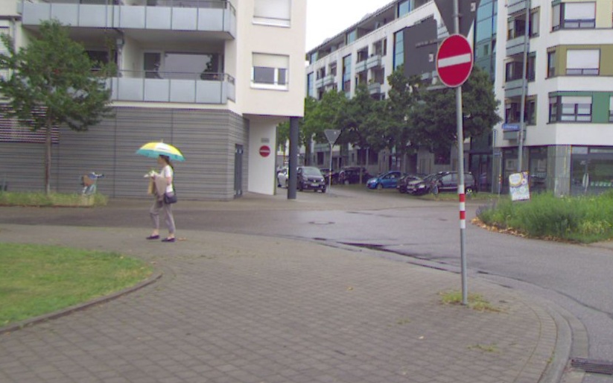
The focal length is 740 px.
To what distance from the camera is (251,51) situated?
108 ft

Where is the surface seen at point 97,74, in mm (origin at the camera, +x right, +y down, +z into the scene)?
(-7644, -4125, 27836)

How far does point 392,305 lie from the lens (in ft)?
27.0

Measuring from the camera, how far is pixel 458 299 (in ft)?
28.8

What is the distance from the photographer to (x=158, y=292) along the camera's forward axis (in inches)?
320

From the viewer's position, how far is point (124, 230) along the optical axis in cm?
1785

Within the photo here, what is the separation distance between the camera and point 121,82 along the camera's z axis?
29.9 m

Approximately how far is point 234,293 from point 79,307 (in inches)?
69.4

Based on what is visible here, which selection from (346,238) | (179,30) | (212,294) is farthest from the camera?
(179,30)

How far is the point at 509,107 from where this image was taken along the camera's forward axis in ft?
169

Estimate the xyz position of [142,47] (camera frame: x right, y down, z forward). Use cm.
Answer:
(-710, -606, 3289)

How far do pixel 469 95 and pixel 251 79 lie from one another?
16245 mm

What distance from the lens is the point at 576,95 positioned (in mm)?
44612

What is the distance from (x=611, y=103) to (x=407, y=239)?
32.3 meters

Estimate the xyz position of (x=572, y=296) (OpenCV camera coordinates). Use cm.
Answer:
(350, 133, 949)

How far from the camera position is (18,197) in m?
26.0

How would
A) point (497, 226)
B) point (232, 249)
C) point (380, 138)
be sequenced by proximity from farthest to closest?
point (380, 138)
point (497, 226)
point (232, 249)

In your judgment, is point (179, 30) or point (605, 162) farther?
point (605, 162)

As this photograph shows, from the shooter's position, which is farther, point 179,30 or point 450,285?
point 179,30

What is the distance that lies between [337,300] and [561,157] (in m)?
39.9

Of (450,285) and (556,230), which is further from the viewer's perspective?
(556,230)

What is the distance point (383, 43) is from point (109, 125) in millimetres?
50302

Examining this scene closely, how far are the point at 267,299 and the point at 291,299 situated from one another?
0.29 meters
